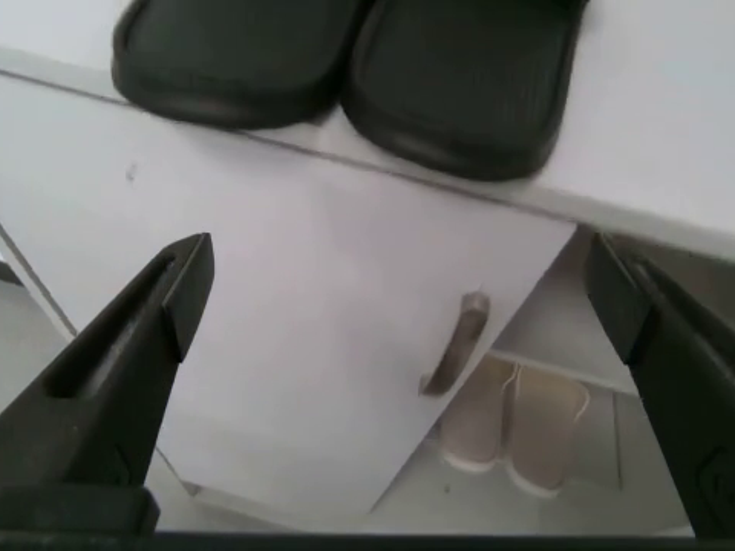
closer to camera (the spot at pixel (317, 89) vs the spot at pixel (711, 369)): The spot at pixel (711, 369)
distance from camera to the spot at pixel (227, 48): 190 millimeters
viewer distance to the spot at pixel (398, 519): 652 millimeters
